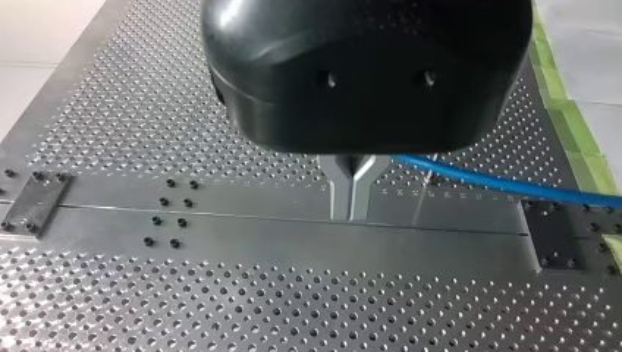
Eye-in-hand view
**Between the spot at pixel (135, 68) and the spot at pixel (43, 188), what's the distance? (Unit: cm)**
26.9 cm

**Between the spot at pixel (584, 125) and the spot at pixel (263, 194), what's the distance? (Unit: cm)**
48.8 cm

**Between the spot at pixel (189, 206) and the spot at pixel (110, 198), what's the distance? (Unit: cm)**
10.1 cm

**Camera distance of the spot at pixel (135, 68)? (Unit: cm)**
73.8 cm

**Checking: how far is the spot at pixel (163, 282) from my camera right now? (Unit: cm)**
48.7 cm

